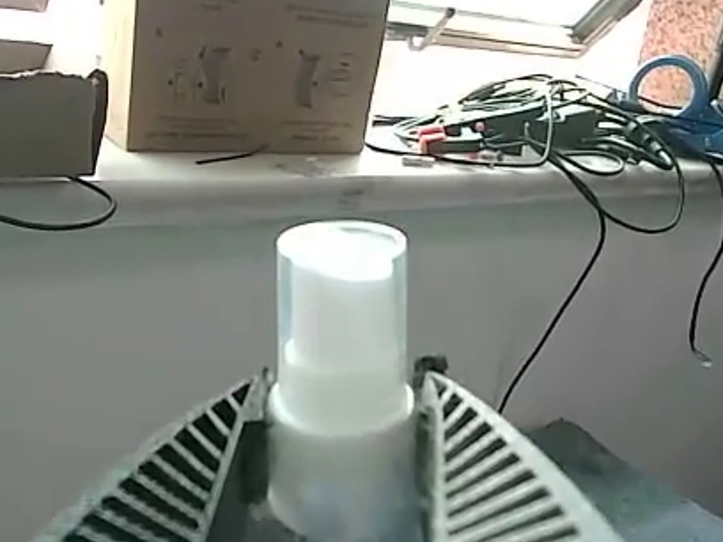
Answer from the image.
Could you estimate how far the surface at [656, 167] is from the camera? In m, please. 0.761 meters
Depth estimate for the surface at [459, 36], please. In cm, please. 123.2 centimeters
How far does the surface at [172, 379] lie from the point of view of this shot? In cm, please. 52.5 centimeters
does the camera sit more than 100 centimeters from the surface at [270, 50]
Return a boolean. false
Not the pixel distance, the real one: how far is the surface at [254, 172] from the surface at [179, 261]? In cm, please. 7.3 centimeters
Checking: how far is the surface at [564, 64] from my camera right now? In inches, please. 55.1 inches
